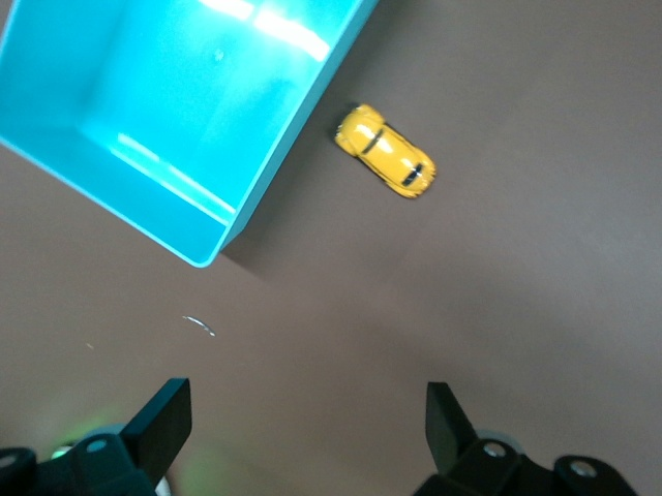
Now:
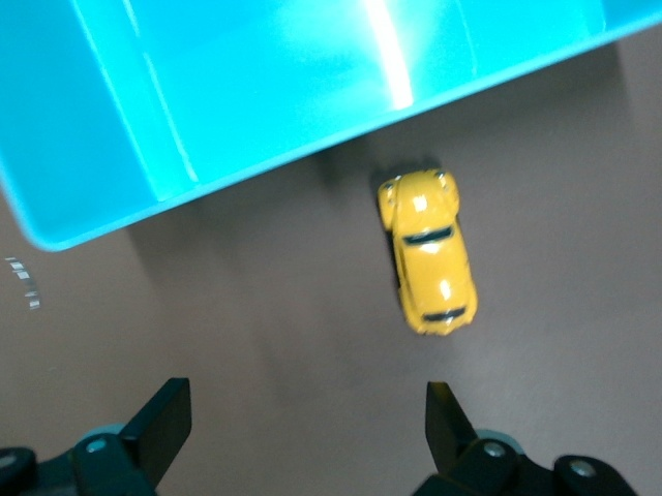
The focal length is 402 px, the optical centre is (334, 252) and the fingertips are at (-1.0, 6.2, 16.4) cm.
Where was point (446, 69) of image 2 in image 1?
[320, 55]
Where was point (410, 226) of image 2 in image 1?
[361, 144]
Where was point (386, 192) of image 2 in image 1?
[338, 137]
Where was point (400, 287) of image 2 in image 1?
[383, 180]
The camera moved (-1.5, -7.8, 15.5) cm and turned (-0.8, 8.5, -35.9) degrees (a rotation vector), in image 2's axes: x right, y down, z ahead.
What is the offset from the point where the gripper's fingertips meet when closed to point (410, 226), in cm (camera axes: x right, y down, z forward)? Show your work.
Match in image 1: (361, 144)
Lens distortion: small
With the camera's turn undone = (361, 144) rotated by (0.8, -8.5, 35.9) degrees = (365, 158)
Parallax in y = 158 − 226 = -68 px
Pixels from centre = 158 − 252 = -94 px
Depth = (focal length × move down − pixels from centre × move ahead) ÷ parallax = (402 × (-7.8) − (-94) × 15.5) ÷ (-68) = (-3135.6 − (-1457)) ÷ (-68) = -1678.6 ÷ (-68) = 24.7 cm
Right of the camera = (x − centre x) × depth ÷ focal length = (410 − 334) × 24.7 ÷ 402 = 4.7 cm
Down from the camera = (y − centre y) × depth ÷ focal length = (226 − 252) × 24.7 ÷ 402 = -1.6 cm
Offset = (right, down, depth) − fingertips = (4.7, -1.6, 24.7) − (-1.0, 6.2, 16.4) = (5.7, -7.8, 8.3) cm
Between the fingers? no
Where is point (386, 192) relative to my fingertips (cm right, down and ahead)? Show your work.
Match in image 1: (338, 137)
Lens distortion: small
With the camera's turn undone = (338, 137) rotated by (0.8, -8.5, 35.9) degrees = (351, 138)
Parallax in y = 138 − 192 = -54 px
Pixels from centre = 138 − 252 = -114 px
Depth = (focal length × move down − pixels from centre × move ahead) ÷ parallax = (402 × (-7.8) − (-114) × 15.5) ÷ (-54) = (-3135.6 − (-1767)) ÷ (-54) = -1368.6 ÷ (-54) = 25.3 cm
Right of the camera = (x − centre x) × depth ÷ focal length = (386 − 334) × 25.3 ÷ 402 = 3.3 cm
Down from the camera = (y − centre y) × depth ÷ focal length = (192 − 252) × 25.3 ÷ 402 = -3.8 cm
Offset = (right, down, depth) − fingertips = (3.3, -3.8, 25.3) − (-1.0, 6.2, 16.4) = (4.3, -10.0, 8.9) cm
Between the fingers? no
